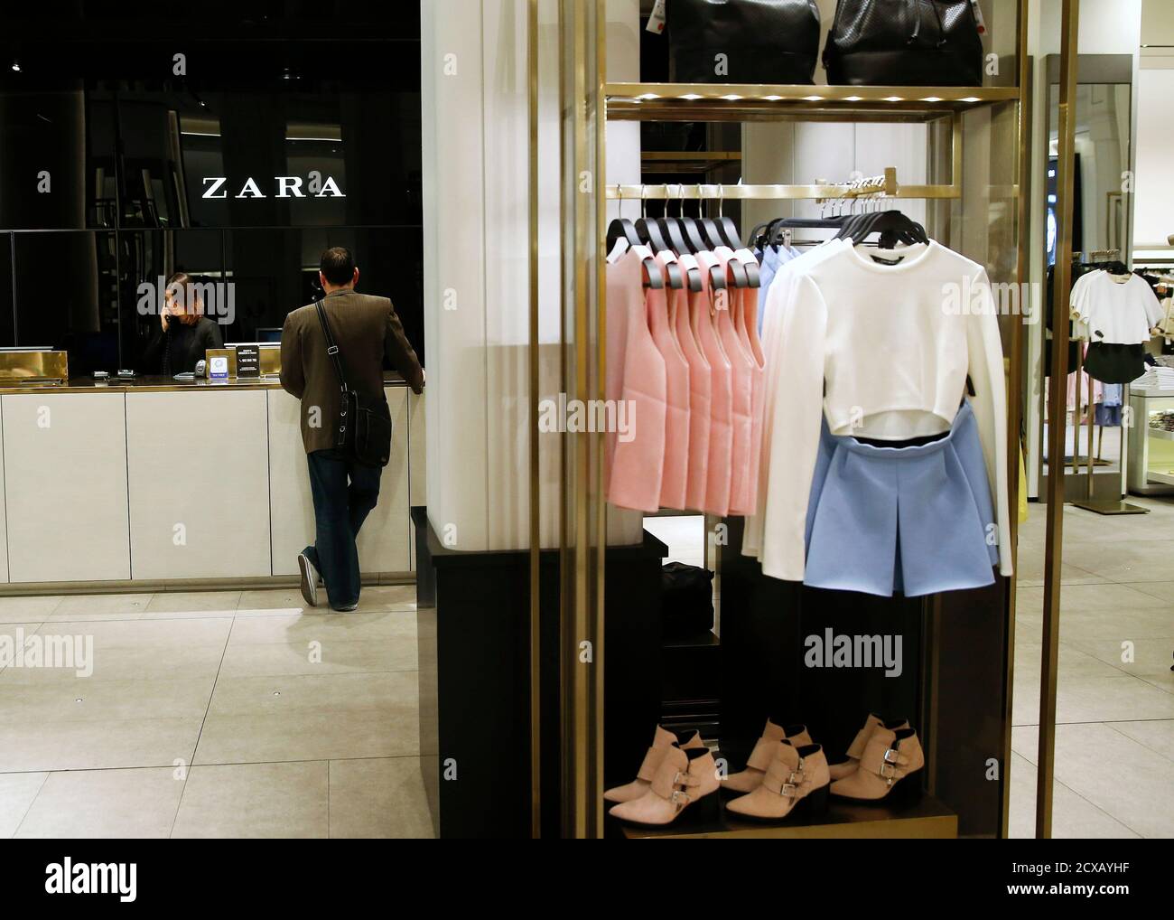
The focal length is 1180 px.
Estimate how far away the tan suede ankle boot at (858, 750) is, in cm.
289.5
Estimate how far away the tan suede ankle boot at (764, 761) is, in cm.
280.5
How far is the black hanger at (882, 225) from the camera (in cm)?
262.3
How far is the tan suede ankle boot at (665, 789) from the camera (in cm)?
264.3
